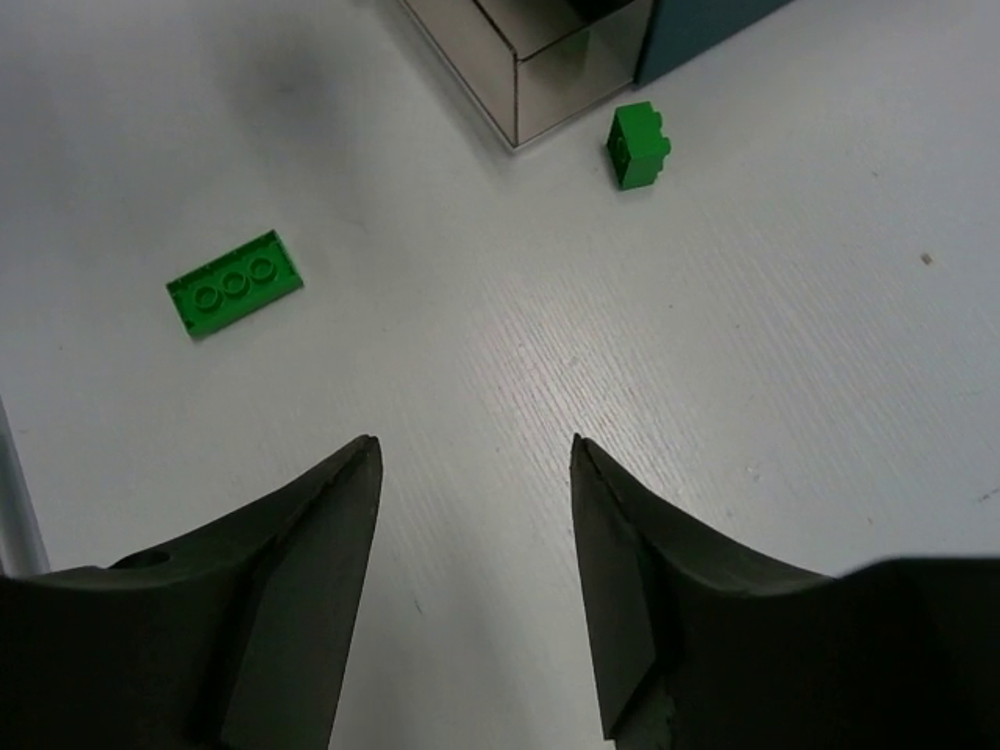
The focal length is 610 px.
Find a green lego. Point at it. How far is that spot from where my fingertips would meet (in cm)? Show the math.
Where the fingertips would meet: at (474, 452), depth ~ 14.9 cm
Green lego: at (255, 274), depth ~ 32.6 cm
Ahead = object depth - fingertip depth = 32.6 - 14.9 = 17.7 cm
Right of the fingertips ~ -12.5 cm
Down from the fingertips ~ -7.5 cm
Straight-line distance = sqrt(ahead**2 + right**2 + down**2) = sqrt(17.7**2 + (-12.5)**2 + (-7.5)**2) = 22.9 cm
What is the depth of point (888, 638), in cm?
3.7
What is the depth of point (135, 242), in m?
0.338
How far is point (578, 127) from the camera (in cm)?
35.3
